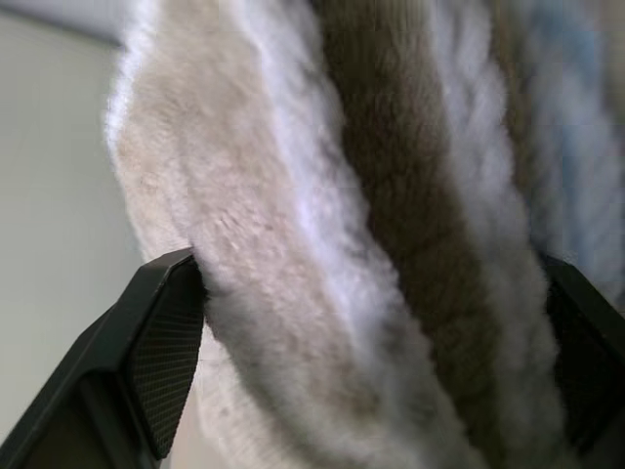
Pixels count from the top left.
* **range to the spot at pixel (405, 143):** 2.5 in
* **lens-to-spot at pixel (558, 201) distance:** 3.1 in
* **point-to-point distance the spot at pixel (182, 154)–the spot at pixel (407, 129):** 1.7 in
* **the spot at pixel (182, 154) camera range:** 3.1 in
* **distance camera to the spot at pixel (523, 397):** 2.7 in
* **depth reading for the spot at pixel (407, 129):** 2.5 in
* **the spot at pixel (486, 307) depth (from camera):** 2.6 in
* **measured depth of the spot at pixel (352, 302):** 2.4 in
